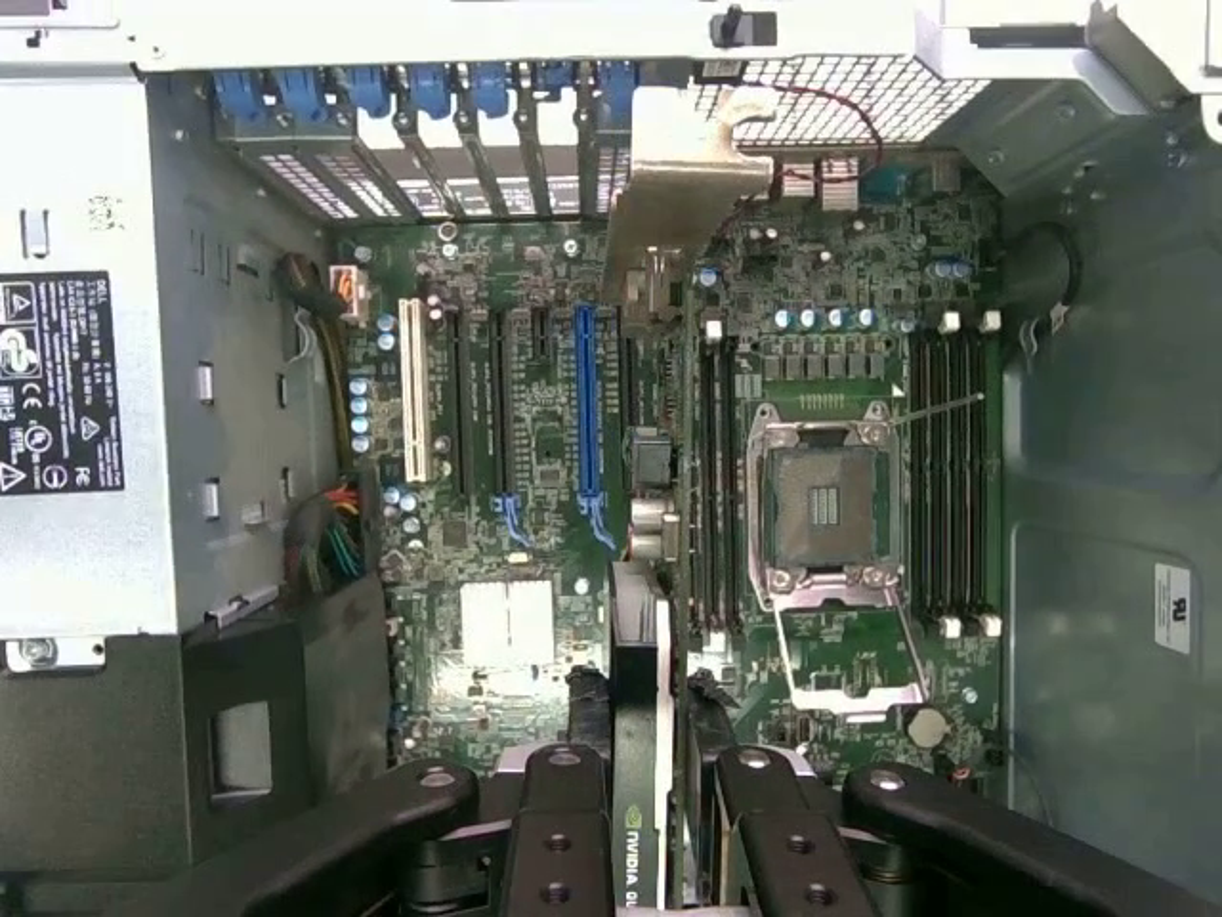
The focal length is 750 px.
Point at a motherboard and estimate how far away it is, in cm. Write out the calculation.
Pixel: (799, 419)
Endpoints: (382, 489), (997, 474)
Span in the image = sqrt((997 - 382)^2 + (489 - 474)^2) = 615 px
Actual span ≈ 30.3 cm
Depth = focal length * actual span / span in the image = 750 * 30.3 / 615 = 37.0 cm
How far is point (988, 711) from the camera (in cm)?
38.0
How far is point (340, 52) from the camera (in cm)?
21.1
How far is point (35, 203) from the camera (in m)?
0.215
